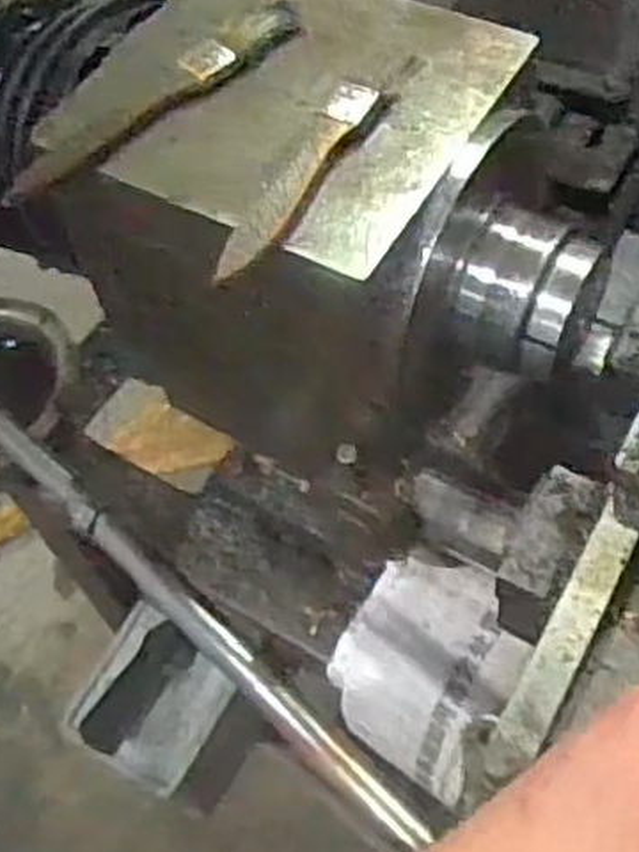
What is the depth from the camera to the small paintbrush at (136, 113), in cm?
45.3
